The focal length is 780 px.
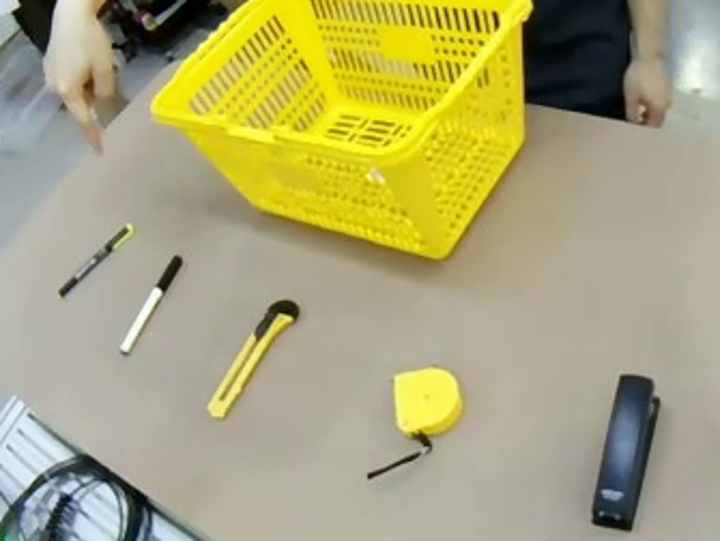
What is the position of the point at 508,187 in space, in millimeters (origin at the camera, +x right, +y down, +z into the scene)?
(156, -89, 821)

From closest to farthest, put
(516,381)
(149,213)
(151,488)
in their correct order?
(516,381) → (151,488) → (149,213)

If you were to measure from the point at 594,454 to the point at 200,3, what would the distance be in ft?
10.259

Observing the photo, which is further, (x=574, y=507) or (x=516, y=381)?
(x=516, y=381)

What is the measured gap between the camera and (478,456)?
2.104ft

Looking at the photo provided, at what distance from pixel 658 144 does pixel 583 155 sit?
83 millimetres

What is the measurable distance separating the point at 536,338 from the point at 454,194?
15.8cm

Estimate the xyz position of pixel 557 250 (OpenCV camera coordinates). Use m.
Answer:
(0.192, -0.021, 0.746)

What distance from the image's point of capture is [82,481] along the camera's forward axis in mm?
973

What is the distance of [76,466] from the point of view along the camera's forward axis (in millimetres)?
982

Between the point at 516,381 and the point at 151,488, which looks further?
the point at 151,488

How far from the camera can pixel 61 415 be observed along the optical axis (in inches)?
33.87

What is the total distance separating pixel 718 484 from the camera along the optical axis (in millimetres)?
547

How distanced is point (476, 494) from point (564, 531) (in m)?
0.082

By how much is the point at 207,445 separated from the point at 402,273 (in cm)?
26.3

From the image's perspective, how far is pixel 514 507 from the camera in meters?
0.600

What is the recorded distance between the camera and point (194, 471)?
29.14 inches

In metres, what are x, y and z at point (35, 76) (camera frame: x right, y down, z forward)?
(-1.542, -0.925, 3.411)

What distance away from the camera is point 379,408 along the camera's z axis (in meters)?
0.708

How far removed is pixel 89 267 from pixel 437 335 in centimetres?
51.5

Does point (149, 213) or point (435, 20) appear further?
point (149, 213)

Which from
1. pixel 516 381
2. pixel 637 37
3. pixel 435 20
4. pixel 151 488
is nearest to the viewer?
pixel 516 381

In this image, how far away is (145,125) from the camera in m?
1.183
